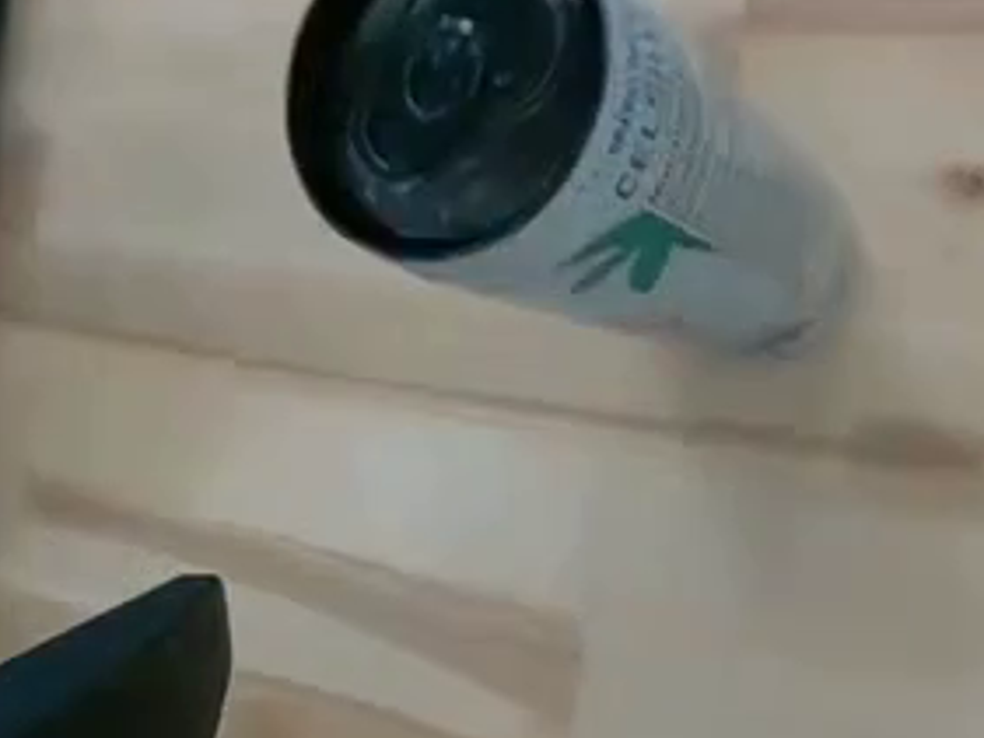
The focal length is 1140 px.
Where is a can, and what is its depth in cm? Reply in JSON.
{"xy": [541, 134], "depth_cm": 15.7}
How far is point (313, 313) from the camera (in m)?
0.362
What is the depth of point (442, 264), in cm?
16.3
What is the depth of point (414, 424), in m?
0.343
